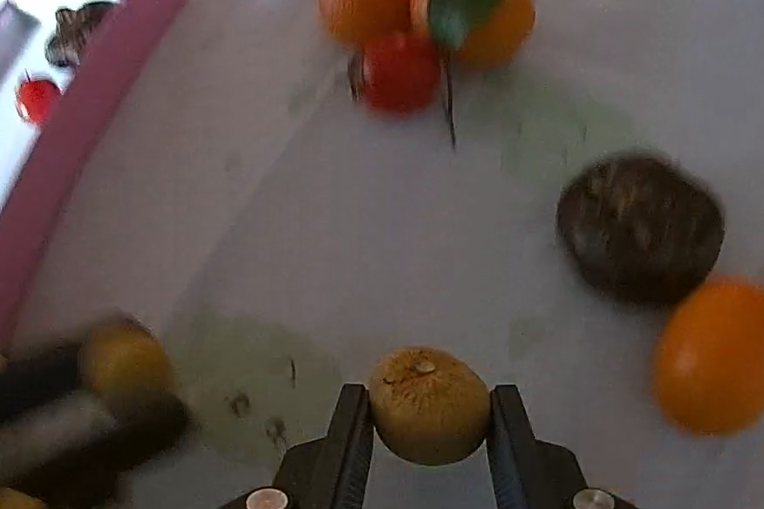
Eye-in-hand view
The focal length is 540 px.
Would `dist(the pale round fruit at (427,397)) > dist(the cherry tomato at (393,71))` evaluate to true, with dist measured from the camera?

no

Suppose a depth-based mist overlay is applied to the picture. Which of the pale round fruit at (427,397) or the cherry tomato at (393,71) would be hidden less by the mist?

the pale round fruit

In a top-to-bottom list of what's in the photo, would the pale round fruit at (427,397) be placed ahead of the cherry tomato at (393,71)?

no

